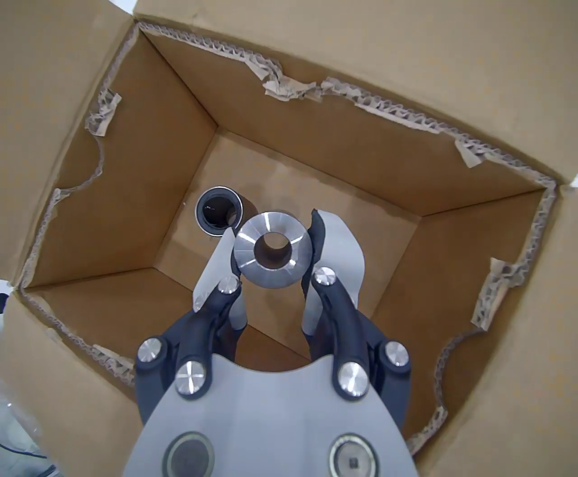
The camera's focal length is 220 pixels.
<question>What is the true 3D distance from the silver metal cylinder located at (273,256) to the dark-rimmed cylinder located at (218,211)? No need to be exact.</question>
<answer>about 15cm</answer>
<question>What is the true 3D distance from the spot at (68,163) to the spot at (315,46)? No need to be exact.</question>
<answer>about 19cm</answer>
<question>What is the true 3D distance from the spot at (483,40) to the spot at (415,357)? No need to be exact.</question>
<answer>about 20cm</answer>
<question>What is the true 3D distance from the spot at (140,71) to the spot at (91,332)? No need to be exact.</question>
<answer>about 21cm</answer>
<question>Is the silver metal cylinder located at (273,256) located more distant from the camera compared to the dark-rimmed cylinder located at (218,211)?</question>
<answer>no</answer>
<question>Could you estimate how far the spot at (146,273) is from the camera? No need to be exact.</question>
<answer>about 27cm</answer>
